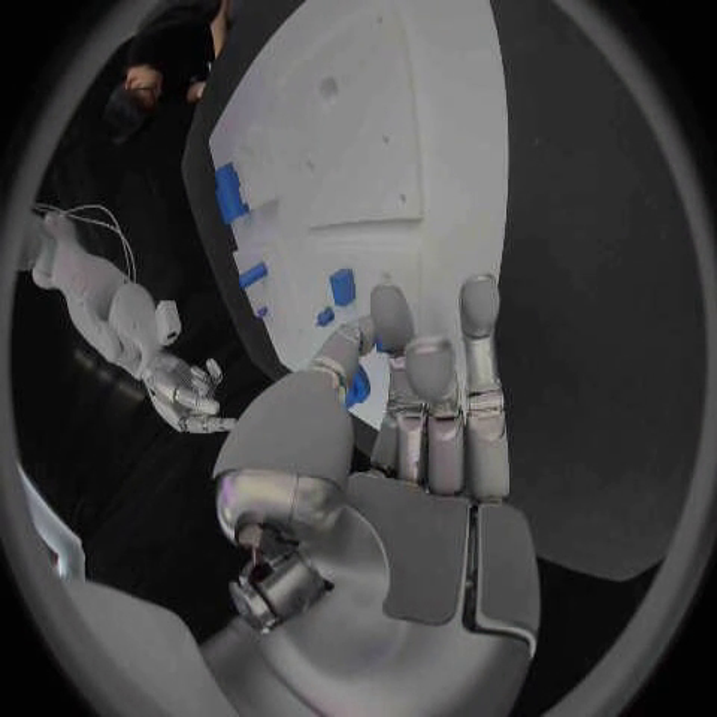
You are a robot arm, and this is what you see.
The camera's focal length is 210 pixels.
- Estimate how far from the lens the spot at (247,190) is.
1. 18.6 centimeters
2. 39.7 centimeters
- 1.
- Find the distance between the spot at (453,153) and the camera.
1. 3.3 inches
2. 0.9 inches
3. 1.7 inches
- 1.
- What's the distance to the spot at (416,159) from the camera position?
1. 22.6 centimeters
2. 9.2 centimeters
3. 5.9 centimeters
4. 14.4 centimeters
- 2.
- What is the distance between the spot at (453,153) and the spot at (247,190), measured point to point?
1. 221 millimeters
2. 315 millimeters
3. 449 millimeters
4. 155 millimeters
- 1.
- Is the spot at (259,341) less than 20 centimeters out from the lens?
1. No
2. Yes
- 1.
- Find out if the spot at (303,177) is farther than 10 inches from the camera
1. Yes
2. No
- 2.
